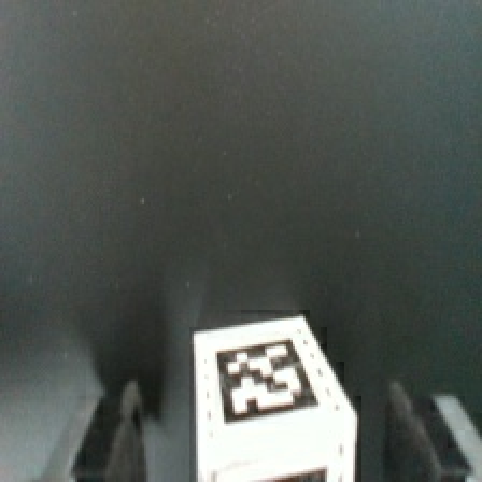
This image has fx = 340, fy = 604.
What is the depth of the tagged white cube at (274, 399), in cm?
7.3
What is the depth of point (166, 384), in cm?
9.2
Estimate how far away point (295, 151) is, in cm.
9.0
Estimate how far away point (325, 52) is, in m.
0.088
